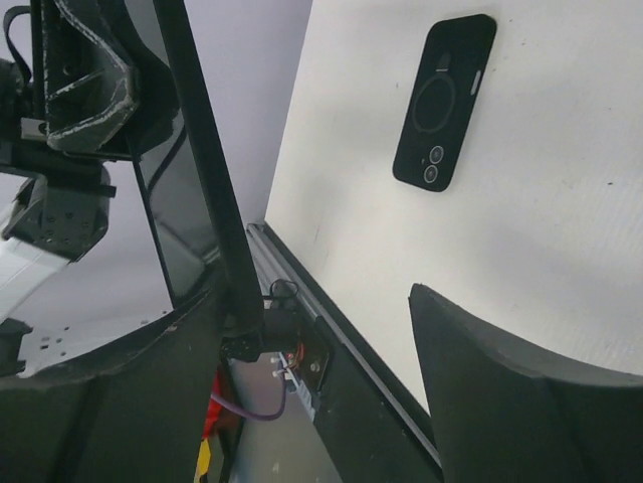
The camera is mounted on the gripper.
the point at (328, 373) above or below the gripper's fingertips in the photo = below
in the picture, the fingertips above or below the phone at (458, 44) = below
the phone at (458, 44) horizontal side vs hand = right
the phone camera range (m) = 0.338
